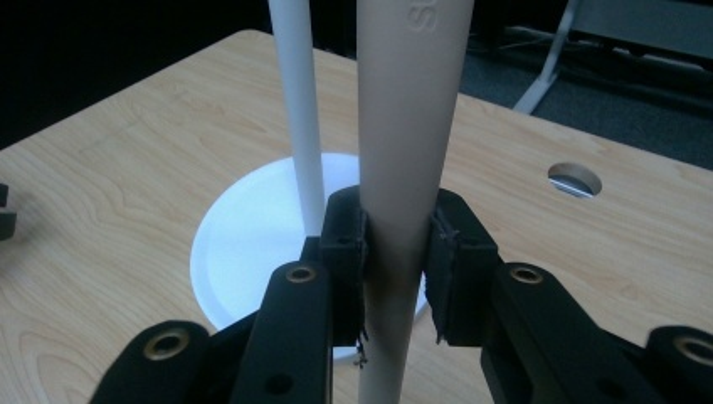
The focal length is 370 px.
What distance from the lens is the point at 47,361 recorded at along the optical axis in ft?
0.835

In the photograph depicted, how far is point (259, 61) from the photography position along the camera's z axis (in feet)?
1.777

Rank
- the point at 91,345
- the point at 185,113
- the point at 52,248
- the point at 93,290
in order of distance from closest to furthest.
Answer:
the point at 91,345
the point at 93,290
the point at 52,248
the point at 185,113

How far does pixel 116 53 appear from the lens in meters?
1.241

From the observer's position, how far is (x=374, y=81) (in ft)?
0.228

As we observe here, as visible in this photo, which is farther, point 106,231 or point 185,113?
point 185,113

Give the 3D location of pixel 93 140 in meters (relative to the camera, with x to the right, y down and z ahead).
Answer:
(-0.306, -0.073, 0.423)

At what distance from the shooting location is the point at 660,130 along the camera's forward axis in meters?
1.327

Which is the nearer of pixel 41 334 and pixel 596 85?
pixel 41 334

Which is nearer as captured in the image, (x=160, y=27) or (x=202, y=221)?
(x=202, y=221)

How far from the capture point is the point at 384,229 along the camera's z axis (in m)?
0.088

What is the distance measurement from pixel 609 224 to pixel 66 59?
1481 millimetres

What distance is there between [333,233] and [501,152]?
0.357m

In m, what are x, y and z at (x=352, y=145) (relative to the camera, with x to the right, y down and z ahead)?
(-0.003, -0.063, 0.405)

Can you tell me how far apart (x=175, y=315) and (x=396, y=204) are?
0.837 ft

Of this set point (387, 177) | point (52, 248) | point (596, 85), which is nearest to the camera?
point (387, 177)

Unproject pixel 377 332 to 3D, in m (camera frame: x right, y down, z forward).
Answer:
(0.007, 0.040, 0.112)

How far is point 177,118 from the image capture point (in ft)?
1.467

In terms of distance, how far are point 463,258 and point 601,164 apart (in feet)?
1.266

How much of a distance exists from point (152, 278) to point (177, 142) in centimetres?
18.1

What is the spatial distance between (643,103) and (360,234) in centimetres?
183.4

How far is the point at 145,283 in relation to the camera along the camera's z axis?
0.295 m

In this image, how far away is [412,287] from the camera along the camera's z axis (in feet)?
0.327
